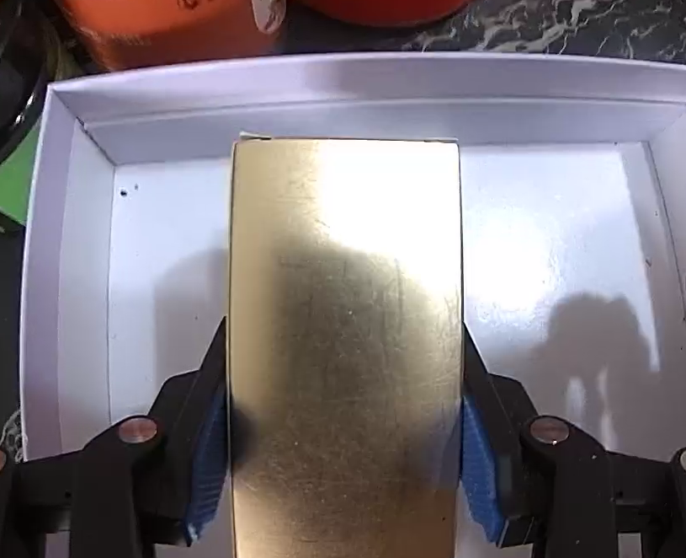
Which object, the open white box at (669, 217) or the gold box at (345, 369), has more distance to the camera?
The more distant is the open white box.
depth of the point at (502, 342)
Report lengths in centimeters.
It's roughly 16.9 centimeters from the lens.
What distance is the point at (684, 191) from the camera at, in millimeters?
The depth is 166 millimeters.
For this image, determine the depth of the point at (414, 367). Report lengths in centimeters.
9.3 centimeters from the camera.
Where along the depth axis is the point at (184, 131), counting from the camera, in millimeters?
Approximately 152 millimeters.
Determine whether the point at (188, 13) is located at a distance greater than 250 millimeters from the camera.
Nope.
